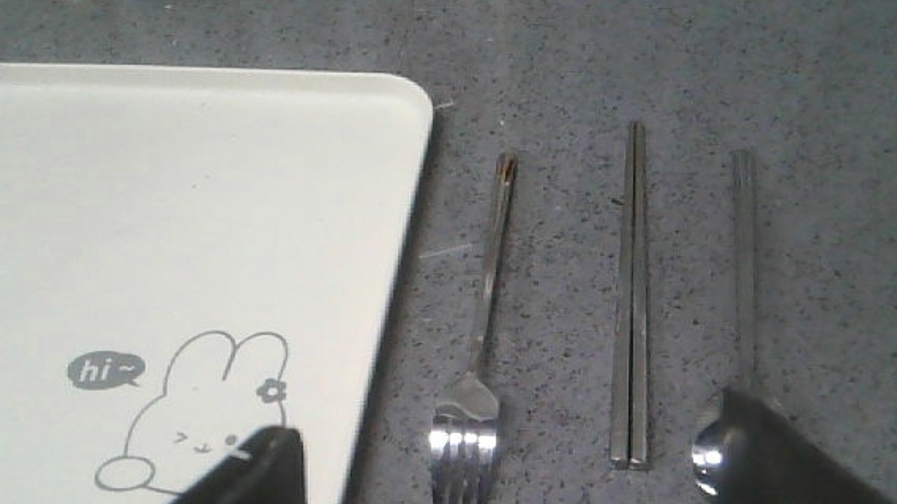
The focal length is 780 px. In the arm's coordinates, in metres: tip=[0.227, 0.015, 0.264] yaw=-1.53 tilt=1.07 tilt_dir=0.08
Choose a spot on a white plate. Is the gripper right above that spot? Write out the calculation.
White plate: at (206, 221)
Going straight down, the gripper lands: below the image
Gap right in the image: about -0.155 m
Gap up in the image: about 0.203 m
Image right, in the arm's axes = (cos(yaw), sin(yaw)) = (cos(-1.53), sin(-1.53)) = (0.041, -0.999)
Image up, in the arm's axes = (-sin(yaw), cos(yaw)) = (0.999, 0.041)
Move = gap right * image right + gap up * image up = -0.155 * (0.041, -0.999) + 0.203 * (0.999, 0.041) = (0.196, 0.163) m
Target = tip + move = (0.227, 0.015) + (0.196, 0.163) = (0.423, 0.178) m
Length of the move = sqrt(0.196^2 + 0.163^2) = 0.255 m
Lined up (within 0.02 m)? 0.255 >= 0.02, so no
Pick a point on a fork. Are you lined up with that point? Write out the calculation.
Fork: at (465, 424)
Going straight down, the gripper lands: below the image
Gap right in the image: about -0.030 m
Gap up in the image: about 0.093 m
Image right, in the arm's axes = (cos(yaw), sin(yaw)) = (cos(-1.53), sin(-1.53)) = (0.041, -0.999)
Image up, in the arm's axes = (-sin(yaw), cos(yaw)) = (0.999, 0.041)
Move = gap right * image right + gap up * image up = -0.030 * (0.041, -0.999) + 0.093 * (0.999, 0.041) = (0.092, 0.034) m
Target = tip + move = (0.227, 0.015) + (0.092, 0.034) = (0.319, 0.049) m
Length of the move = sqrt(0.092^2 + 0.034^2) = 0.098 m
Lined up (within 0.02 m)? 0.098 >= 0.02, so no
